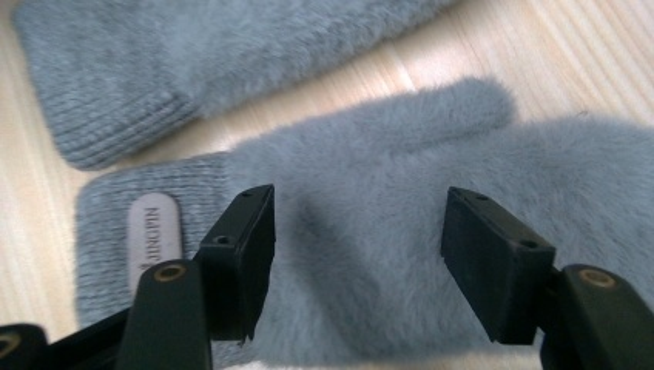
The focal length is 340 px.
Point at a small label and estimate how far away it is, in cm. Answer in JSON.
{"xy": [150, 235], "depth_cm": 11.3}
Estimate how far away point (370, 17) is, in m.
0.128
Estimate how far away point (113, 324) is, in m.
0.061
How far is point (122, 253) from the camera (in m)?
0.112
